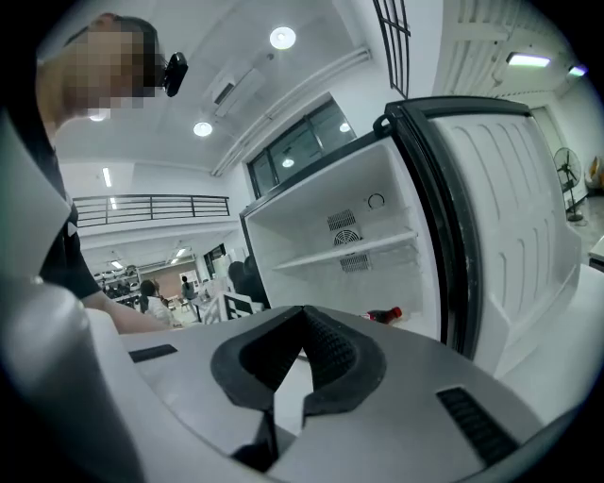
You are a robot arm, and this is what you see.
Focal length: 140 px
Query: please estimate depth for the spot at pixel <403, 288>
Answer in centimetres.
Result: about 36.5cm
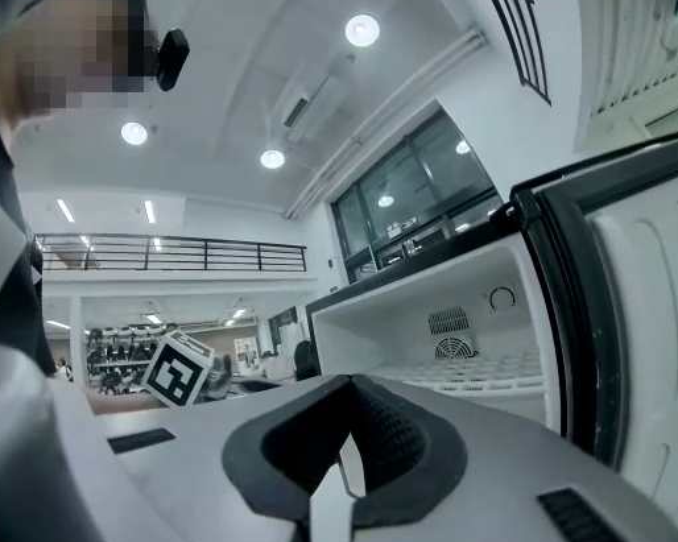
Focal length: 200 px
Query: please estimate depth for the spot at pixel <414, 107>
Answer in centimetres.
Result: about 302.4cm
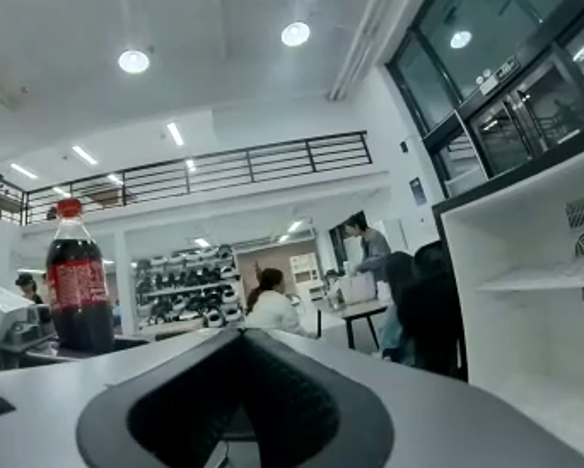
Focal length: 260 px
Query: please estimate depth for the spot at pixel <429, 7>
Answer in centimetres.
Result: about 298.7cm
